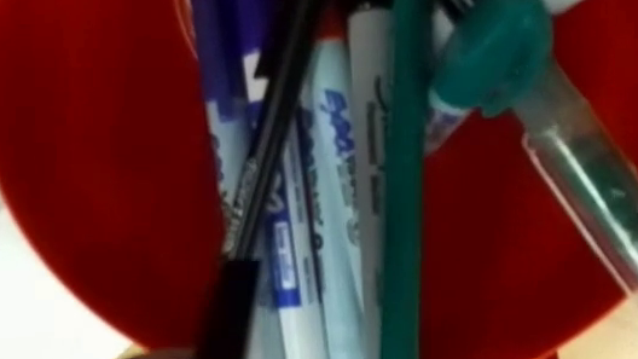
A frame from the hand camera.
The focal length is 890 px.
the spot at pixel 79,349 range from camera: 0.32 metres
depth at the spot at pixel 338,9: 0.19 metres
estimated depth of the spot at pixel 354,7: 0.19 metres
the spot at pixel 477,341 depth beyond the spot at pixel 547,105: 0.05 metres
viewer distance to the spot at pixel 579,305: 0.20 metres
distance between the spot at pixel 348,25 and the spot at pixel 79,349: 0.19 metres
measured depth of the spot at pixel 348,25: 0.19 metres
